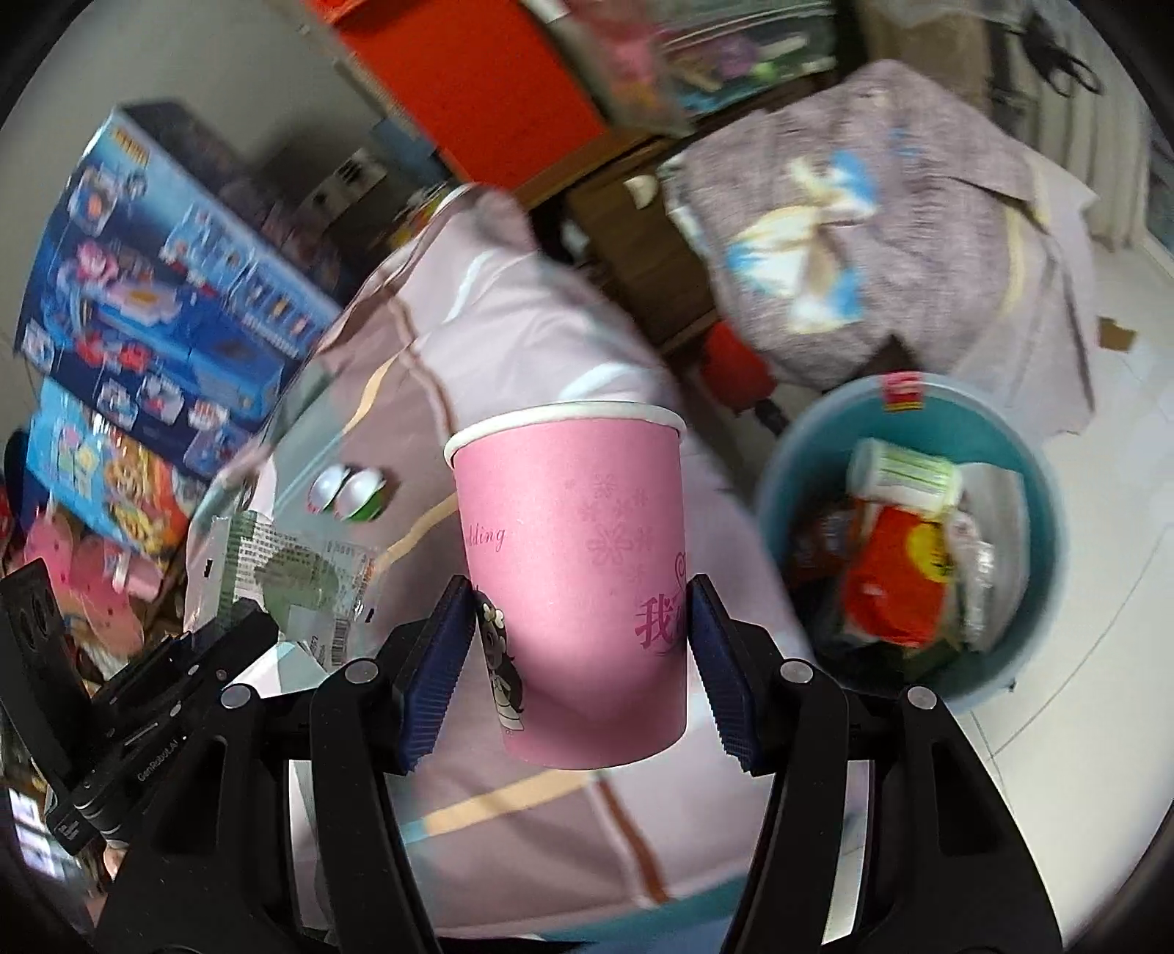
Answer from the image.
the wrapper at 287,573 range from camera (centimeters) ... 19
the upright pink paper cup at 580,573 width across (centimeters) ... 5
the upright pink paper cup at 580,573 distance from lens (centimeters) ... 9
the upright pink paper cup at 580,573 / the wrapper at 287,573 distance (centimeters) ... 18
